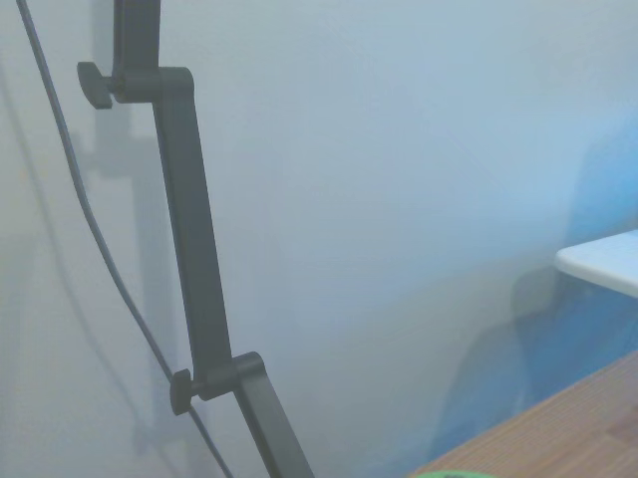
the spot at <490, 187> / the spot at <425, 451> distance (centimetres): 41.6
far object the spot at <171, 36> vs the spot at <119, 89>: spot at <171, 36>
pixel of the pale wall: <399, 198>
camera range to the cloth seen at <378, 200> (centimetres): not in view
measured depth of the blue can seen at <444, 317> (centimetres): not found
